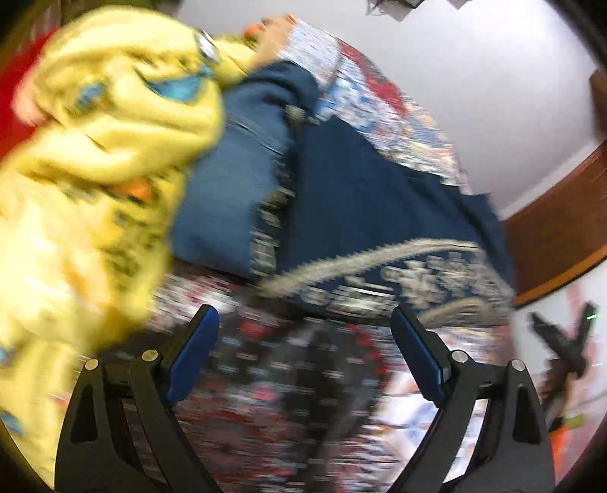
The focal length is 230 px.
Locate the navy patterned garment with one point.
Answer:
(364,212)

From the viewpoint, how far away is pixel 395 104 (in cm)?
44.6

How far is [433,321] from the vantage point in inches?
7.17

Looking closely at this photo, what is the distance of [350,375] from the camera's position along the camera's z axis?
140 mm

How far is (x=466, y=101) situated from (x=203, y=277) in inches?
62.27

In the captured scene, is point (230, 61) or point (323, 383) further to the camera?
point (230, 61)

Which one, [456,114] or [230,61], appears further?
[456,114]

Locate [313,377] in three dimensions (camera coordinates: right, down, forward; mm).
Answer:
(6, 86, 134)

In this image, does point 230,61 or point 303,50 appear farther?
point 303,50

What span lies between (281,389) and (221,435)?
0.050m

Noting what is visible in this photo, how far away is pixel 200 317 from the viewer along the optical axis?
90mm

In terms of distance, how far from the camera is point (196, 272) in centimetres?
17.7

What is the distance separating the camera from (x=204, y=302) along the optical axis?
6.50 inches

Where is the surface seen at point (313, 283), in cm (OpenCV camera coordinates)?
(0.7, 2.8, 16.4)

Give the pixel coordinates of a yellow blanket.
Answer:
[95, 159]

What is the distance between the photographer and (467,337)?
0.705 feet

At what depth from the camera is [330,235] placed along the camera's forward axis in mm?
175

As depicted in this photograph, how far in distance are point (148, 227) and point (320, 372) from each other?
0.158m

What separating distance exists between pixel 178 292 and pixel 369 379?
15.8cm
